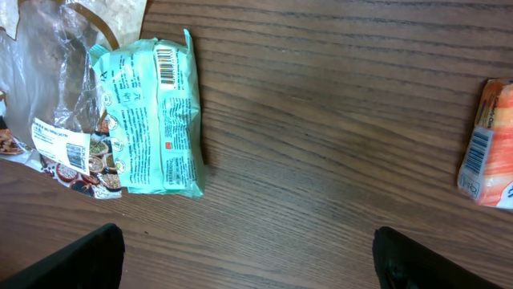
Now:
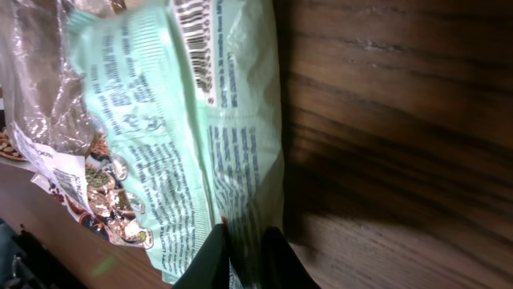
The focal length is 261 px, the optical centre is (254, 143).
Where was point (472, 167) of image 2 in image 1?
[268, 116]
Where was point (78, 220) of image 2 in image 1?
[69, 186]
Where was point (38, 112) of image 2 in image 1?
[65, 108]
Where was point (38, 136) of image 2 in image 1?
[60, 123]
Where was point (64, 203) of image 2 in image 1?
[55, 177]
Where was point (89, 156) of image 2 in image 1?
[93, 134]
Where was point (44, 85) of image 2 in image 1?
[70, 92]
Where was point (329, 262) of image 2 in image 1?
[228, 174]
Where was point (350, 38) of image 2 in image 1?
[223, 72]
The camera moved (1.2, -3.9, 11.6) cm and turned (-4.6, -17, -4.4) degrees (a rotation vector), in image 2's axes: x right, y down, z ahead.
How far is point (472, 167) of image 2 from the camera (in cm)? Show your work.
Same point in image 1: (268, 116)
Lens distortion: small
Without the rotation = (268, 116) rotated by (4.6, 17, 4.4) degrees = (353, 96)
Disparity in x = 353 - 472 = -119 px
Pixels from centre = 353 - 254 = 99 px
Depth = (focal length * move right - pixels from centre * move ahead) / disparity = (261 * 1.2 - 99 * 11.6) / (-119) = (313.2 - 1148.4) / (-119) = -835.2 / (-119) = 7.0 cm
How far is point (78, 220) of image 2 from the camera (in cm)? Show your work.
Same point in image 1: (69, 186)
Lens distortion: small
Without the rotation = (69, 186) rotated by (4.6, 17, 4.4) degrees = (167, 151)
Disparity in x = 167 - 78 = 89 px
Pixels from centre = 167 - 254 = -87 px
Depth = (focal length * move right - pixels from centre * move ahead) / disparity = (261 * 1.2 - (-87) * 11.6) / 89 = (313.2 - (-1009.2)) / 89 = 1322.4 / 89 = 14.9 cm
